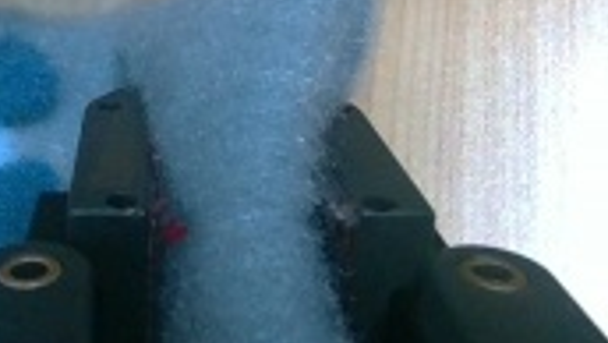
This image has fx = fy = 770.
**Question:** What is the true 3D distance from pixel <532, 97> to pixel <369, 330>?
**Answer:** About 0.086 metres

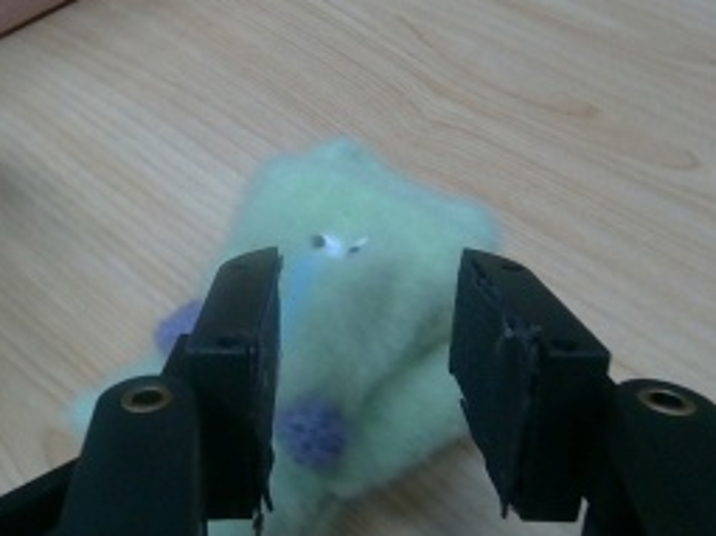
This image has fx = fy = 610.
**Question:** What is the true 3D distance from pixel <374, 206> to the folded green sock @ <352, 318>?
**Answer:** About 0.031 metres

